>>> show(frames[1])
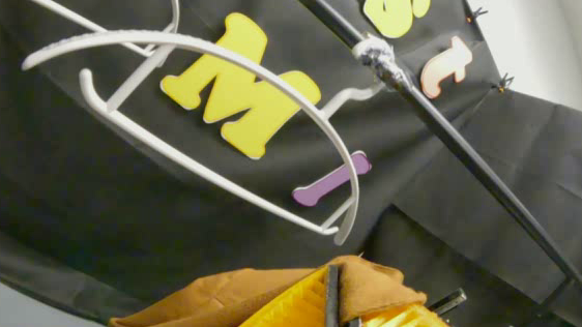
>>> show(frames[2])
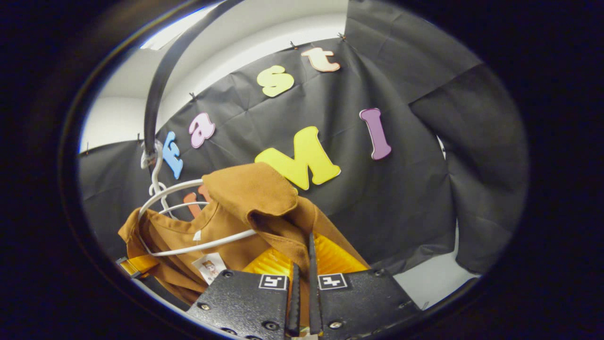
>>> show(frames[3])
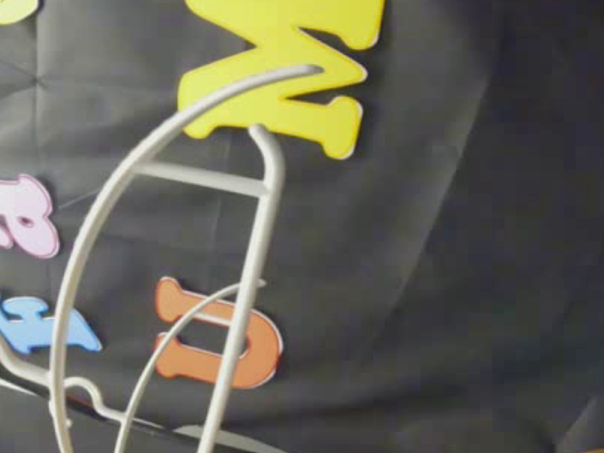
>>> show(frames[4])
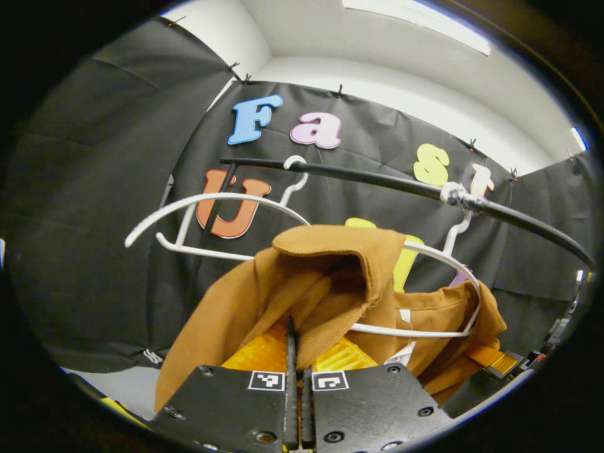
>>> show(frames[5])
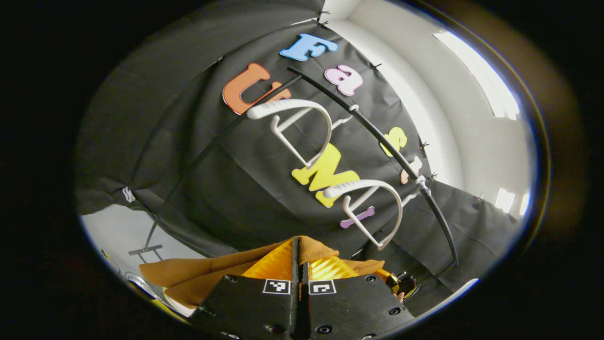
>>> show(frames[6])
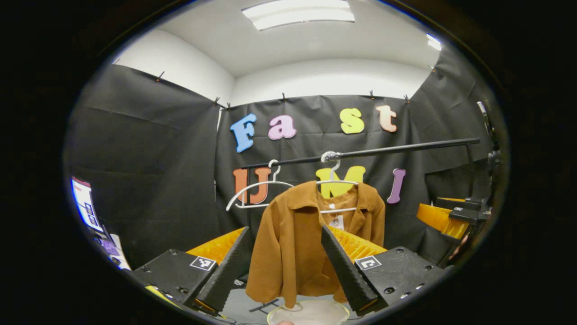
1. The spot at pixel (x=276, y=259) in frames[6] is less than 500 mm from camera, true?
Yes.
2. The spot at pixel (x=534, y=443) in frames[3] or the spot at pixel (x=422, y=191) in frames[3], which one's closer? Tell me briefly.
Looks like the spot at pixel (x=422, y=191) in frames[3].
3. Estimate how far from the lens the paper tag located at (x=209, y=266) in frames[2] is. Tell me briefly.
About 116 mm.
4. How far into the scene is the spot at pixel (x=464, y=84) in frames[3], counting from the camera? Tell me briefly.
675 mm.
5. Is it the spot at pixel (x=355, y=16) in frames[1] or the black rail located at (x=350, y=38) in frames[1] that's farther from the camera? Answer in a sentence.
I'd go with the spot at pixel (x=355, y=16) in frames[1].
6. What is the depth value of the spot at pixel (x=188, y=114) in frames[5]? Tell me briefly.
543 mm.
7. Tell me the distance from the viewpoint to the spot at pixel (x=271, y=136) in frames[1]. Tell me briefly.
807 mm, roughly.
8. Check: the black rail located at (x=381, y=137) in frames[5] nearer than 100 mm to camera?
No.
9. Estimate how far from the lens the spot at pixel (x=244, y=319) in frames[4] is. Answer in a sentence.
It's roughly 138 mm from the lens.
